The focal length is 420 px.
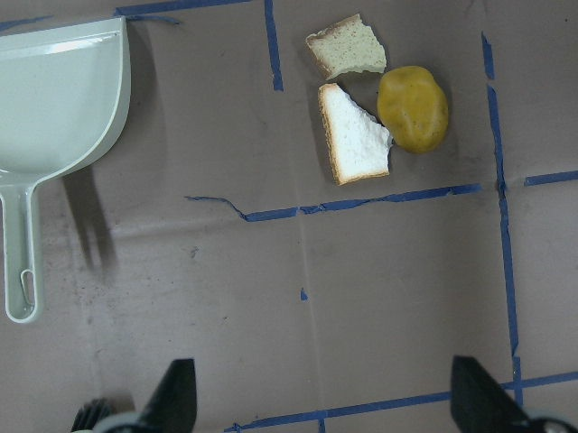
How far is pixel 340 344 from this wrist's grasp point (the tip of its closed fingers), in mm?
340

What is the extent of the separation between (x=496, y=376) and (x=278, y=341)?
0.858ft

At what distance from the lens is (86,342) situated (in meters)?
0.473

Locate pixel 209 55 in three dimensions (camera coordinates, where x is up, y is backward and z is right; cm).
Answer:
(17.5, -45.6, -8.9)

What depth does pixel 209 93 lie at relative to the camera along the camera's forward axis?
0.459m

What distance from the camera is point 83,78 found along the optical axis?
45.0 cm

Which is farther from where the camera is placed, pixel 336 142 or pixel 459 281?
pixel 459 281

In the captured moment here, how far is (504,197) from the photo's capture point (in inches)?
18.92

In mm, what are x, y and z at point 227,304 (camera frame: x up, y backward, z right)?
(-100, -476, -72)

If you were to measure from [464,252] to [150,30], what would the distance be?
1.402 feet

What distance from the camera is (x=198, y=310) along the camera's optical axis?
1.560 ft

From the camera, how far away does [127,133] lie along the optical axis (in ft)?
1.504

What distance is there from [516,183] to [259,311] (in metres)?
0.328

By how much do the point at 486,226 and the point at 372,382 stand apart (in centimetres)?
22.3

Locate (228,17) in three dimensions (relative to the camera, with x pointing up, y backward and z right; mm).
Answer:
(215, -453, -68)

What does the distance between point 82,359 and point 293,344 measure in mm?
239

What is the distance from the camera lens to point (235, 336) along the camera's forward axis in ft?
1.572

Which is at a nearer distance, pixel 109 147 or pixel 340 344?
pixel 109 147

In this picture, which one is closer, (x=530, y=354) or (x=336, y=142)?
(x=336, y=142)

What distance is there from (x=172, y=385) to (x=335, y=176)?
363 mm

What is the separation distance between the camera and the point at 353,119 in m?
0.453

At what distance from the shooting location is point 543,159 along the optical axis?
0.479 m

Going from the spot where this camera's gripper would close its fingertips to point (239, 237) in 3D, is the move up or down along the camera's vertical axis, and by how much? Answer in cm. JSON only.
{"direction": "up", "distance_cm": 3.4}

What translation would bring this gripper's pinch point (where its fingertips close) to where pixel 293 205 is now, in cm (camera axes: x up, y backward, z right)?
(7.0, -31.1, -0.8)

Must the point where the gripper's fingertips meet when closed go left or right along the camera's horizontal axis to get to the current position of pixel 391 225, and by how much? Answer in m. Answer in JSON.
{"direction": "right", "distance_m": 0.103}
